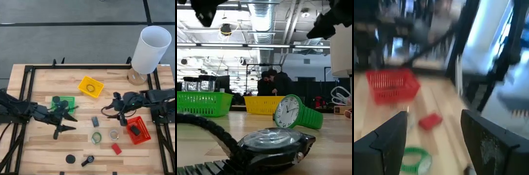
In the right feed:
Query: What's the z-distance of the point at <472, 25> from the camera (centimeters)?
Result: It's 59.6 centimeters away.
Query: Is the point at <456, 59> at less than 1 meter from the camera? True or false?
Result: true
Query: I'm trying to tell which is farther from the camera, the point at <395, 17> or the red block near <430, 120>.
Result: It would be the red block near <430, 120>.
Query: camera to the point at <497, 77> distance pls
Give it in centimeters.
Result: Roughly 77.1 centimeters.
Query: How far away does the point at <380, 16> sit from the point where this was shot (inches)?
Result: It's about 10.0 inches away.
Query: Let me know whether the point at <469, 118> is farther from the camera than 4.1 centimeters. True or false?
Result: true
